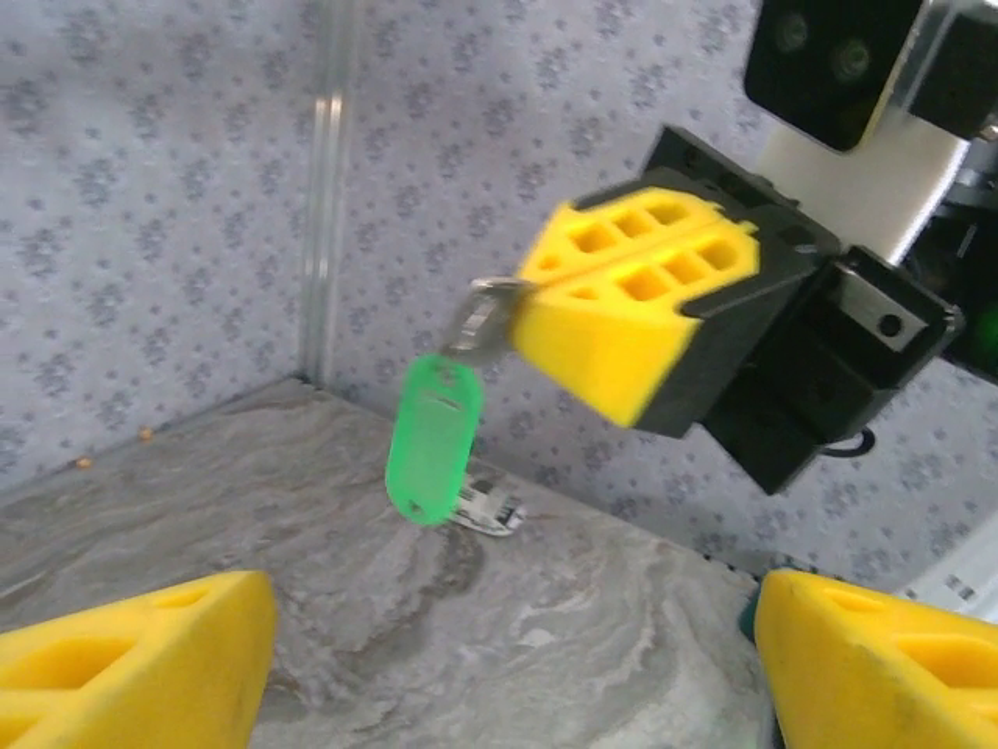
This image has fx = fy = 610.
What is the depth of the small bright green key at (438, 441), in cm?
16.2
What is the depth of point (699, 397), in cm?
16.1
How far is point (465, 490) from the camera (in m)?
0.69
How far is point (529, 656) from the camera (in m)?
0.54
